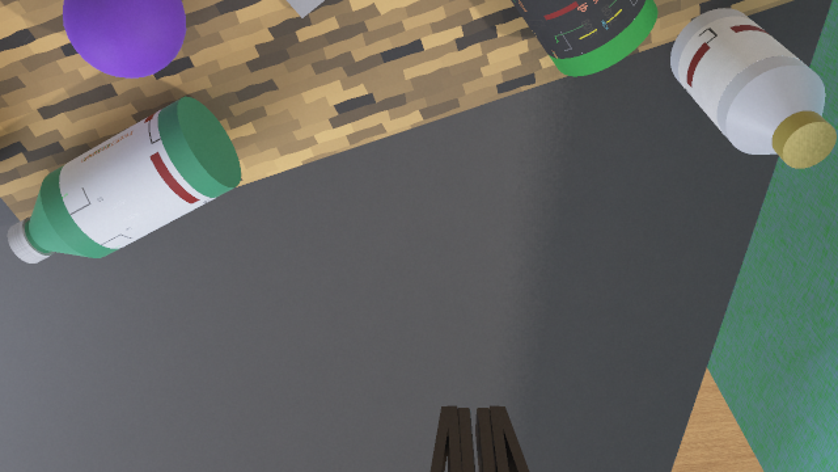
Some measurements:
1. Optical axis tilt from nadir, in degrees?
38°
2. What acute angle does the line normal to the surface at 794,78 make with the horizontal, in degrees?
33°
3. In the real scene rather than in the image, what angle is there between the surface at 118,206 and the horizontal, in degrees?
9°
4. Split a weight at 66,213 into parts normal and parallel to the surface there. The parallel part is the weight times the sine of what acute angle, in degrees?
30°
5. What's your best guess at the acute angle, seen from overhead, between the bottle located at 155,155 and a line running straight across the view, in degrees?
28°
